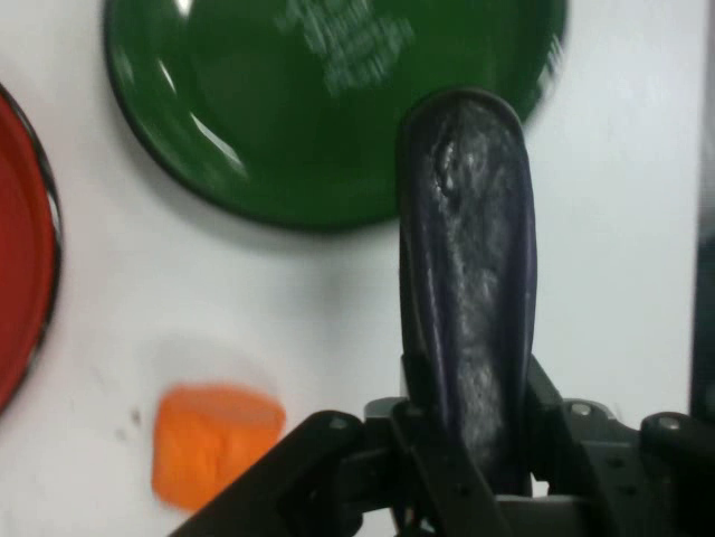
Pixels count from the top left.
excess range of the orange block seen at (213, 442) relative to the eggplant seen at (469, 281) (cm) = 14.1
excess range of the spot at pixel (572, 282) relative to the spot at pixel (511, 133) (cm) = 16.4
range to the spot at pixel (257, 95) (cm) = 33.8
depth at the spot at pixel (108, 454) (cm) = 33.2
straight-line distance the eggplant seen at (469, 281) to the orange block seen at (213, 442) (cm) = 18.3
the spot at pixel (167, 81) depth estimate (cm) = 34.0
